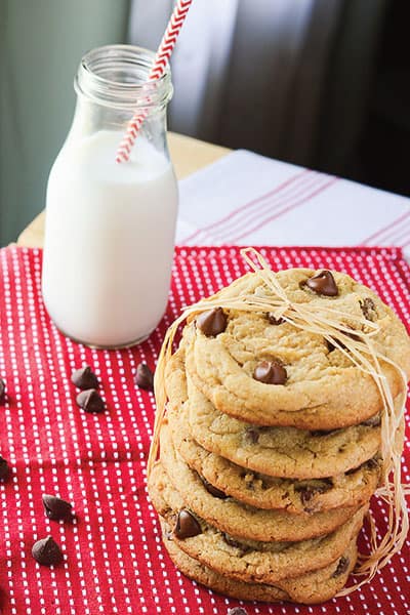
| the glass milk bottle width (real) | 0.058m. |
| longest side of the glass milk bottle | 0.137m. |
| the chocolate chip cookie seen at (243, 549) distance to camera | 0.611m. |
| the bottle neck seen at (120, 93)_width | 0.042m. |
